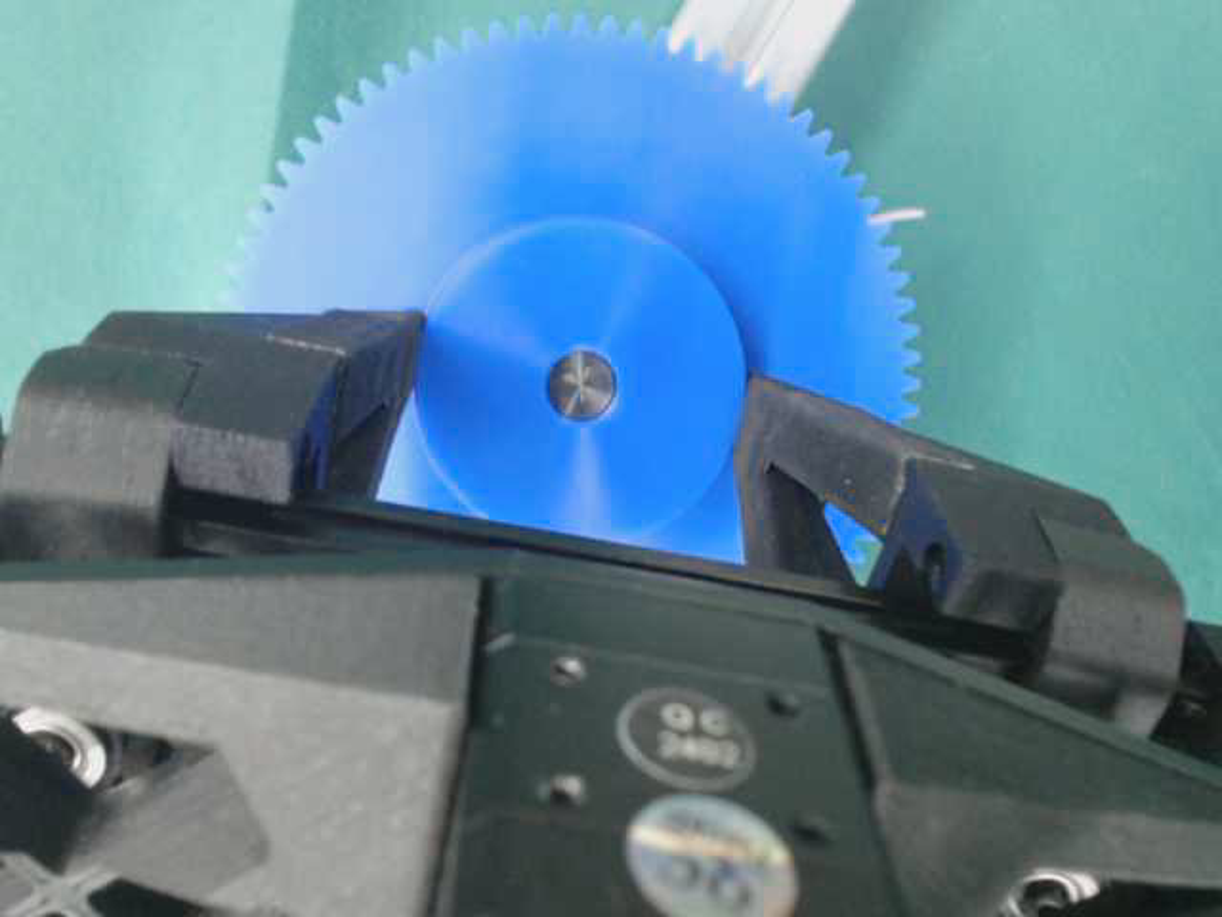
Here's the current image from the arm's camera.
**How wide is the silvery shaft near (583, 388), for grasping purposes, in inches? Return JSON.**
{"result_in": 0.4}

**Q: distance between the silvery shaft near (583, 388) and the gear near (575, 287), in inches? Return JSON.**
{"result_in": 0.6}

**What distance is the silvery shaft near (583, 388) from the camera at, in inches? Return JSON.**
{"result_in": 7.7}

